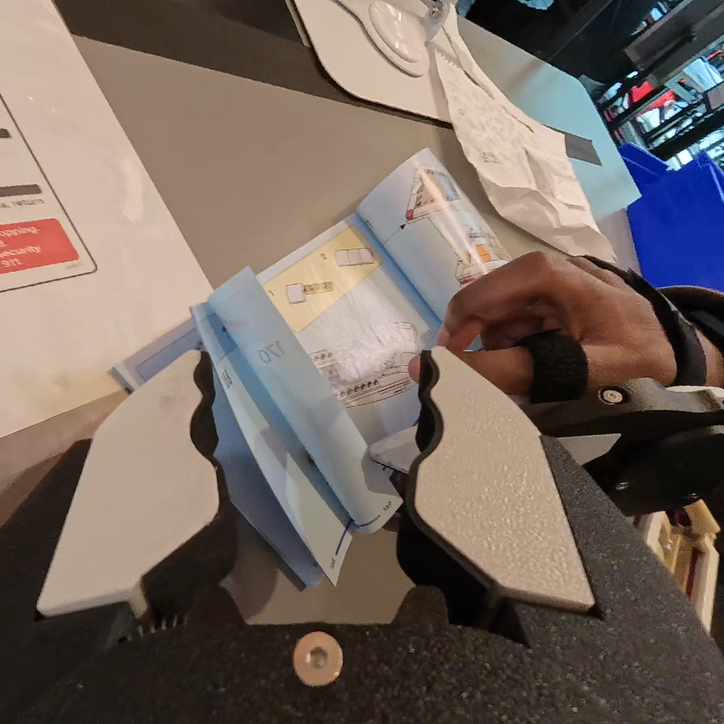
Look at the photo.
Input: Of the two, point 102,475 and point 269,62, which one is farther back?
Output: It would be point 269,62.
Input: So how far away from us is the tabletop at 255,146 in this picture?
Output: Roughly 25.0 centimeters.
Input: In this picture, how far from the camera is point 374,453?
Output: The camera is 17.7 centimeters from point 374,453.
